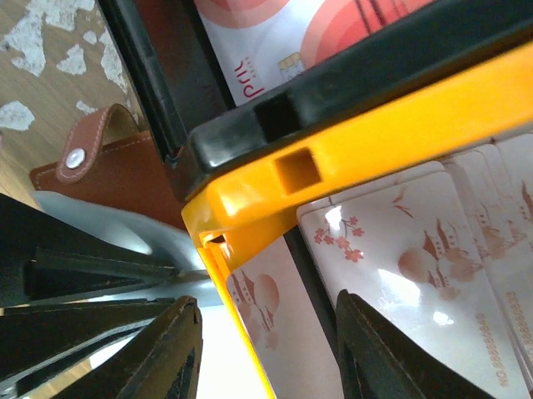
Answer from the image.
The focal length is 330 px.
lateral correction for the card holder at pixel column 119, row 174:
left
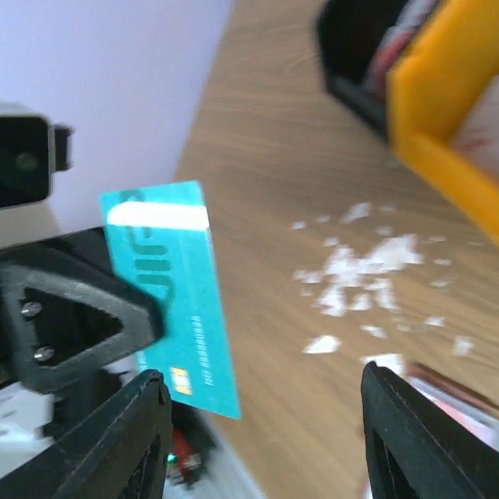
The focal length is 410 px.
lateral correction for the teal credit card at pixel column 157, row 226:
left
